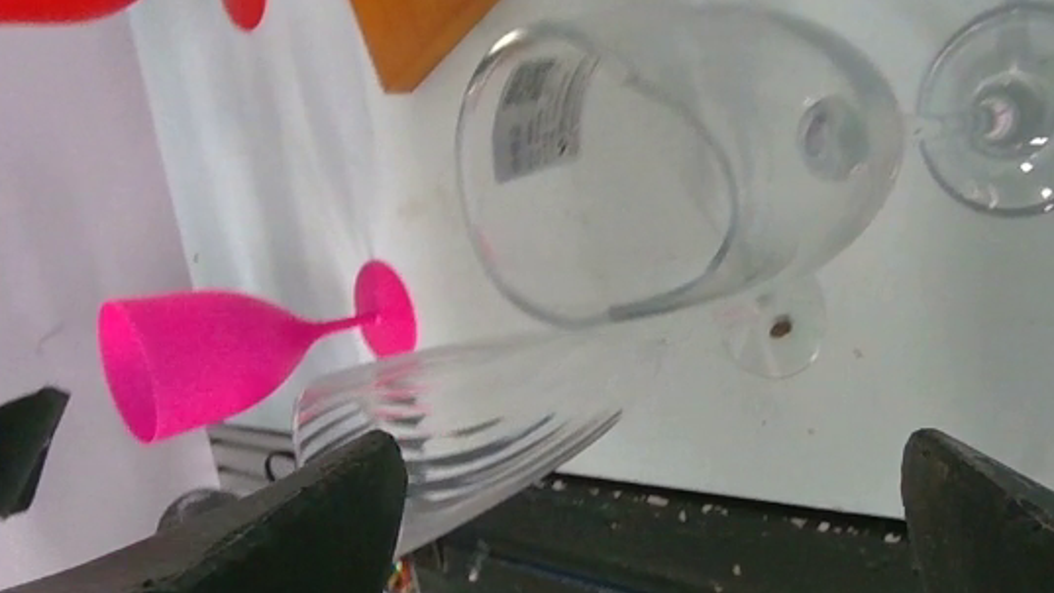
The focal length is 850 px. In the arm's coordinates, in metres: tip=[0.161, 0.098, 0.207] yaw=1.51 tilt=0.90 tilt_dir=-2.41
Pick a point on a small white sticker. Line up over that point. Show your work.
Small white sticker: pixel (544, 77)
Going straight down, the gripper lands at: (1042, 253)
Offset right in the picture ≈ -0.015 m
Offset up in the picture ≈ 0.061 m
Picture right, in the arm's axes = (cos(yaw), sin(yaw)) = (cos(1.51), sin(1.51)) = (0.061, 0.998)
Picture up, in the arm's axes = (-sin(yaw), cos(yaw)) = (-0.998, 0.061)
Move = offset right * picture right + offset up * picture up = -0.015 * (0.061, 0.998) + 0.061 * (-0.998, 0.061) = (-0.062, -0.011) m
Target = tip + move = (0.161, 0.098) + (-0.062, -0.011) = (0.099, 0.087) m
Length of the move = sqrt((-0.062)^2 + (-0.011)^2) = 0.063 m
Lined up to begin with (within 0.02 m)? 0.063 >= 0.02, so no
